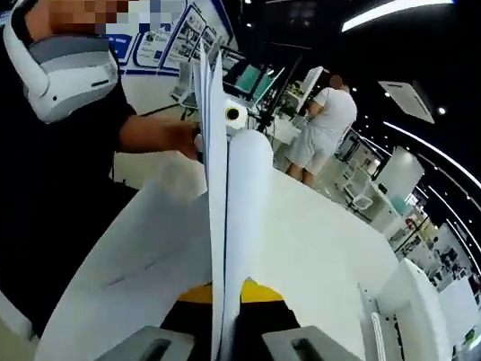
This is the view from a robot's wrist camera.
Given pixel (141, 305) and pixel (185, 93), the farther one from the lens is pixel (185, 93).
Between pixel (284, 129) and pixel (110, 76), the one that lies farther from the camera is pixel (284, 129).
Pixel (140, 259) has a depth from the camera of 20.7 centimeters.
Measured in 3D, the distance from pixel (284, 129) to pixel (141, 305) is 216.8 centimeters.
